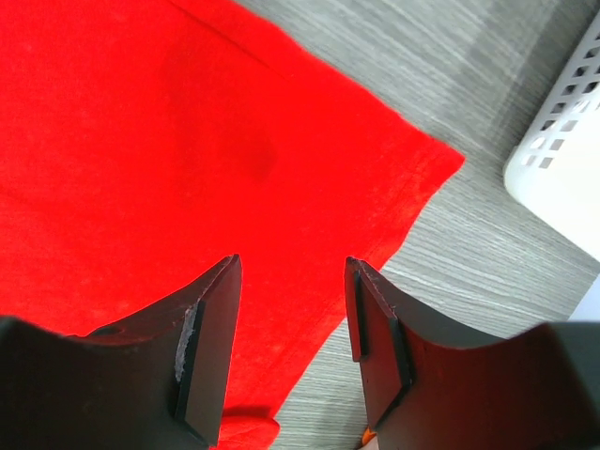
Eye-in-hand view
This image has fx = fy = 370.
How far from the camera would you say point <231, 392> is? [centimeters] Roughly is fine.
22 cm
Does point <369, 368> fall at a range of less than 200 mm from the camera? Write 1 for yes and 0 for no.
1
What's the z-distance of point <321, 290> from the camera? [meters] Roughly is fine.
0.22 m
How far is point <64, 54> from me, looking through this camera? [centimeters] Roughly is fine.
13 cm
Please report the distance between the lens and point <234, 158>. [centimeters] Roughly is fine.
17 cm
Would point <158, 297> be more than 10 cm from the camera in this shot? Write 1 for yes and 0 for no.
1
